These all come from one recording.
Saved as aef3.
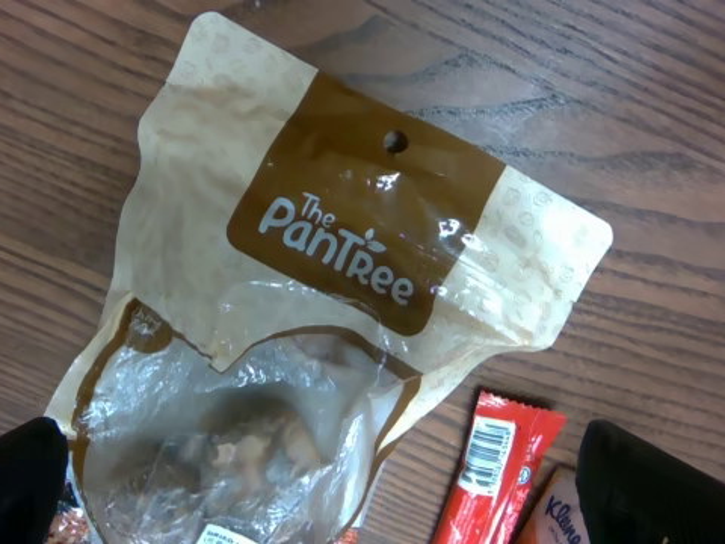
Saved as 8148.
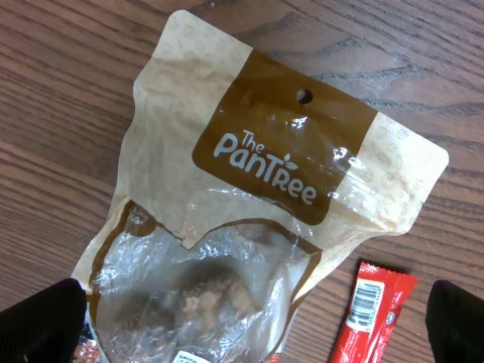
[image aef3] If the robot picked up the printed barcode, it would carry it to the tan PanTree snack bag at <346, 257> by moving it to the left in the frame.
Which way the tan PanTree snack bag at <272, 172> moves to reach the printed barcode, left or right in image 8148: right.
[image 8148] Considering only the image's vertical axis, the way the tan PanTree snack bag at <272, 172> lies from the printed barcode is up.
